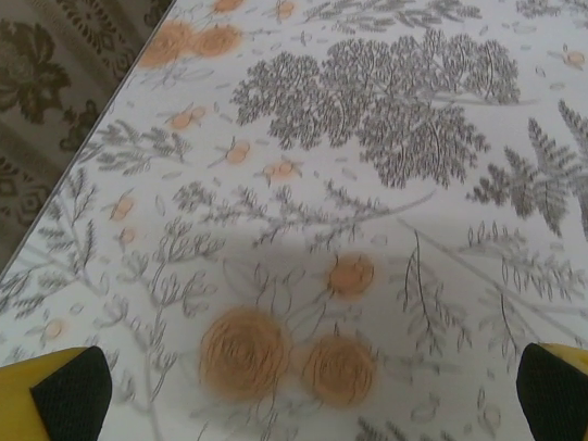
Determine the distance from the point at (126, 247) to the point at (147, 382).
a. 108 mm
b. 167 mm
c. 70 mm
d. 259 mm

c

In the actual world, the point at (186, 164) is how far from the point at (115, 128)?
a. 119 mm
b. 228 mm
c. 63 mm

c

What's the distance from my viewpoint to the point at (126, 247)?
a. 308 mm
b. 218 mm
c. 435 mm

b

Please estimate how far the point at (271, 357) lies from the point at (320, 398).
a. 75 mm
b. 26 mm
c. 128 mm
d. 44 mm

b

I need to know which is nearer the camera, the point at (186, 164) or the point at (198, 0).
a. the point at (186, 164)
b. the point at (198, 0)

a

